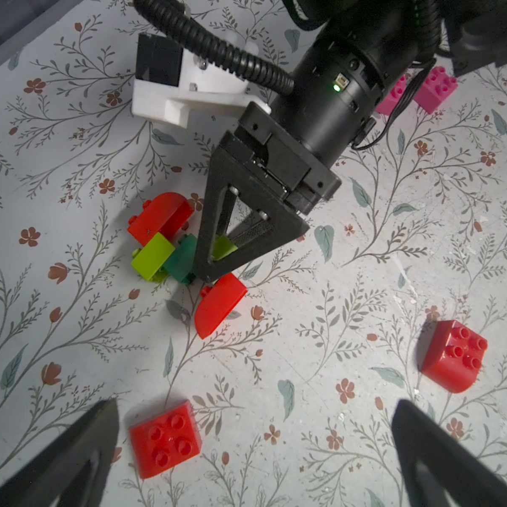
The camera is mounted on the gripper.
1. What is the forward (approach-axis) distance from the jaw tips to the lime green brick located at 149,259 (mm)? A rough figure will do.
130
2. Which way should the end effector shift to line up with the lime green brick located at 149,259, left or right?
left
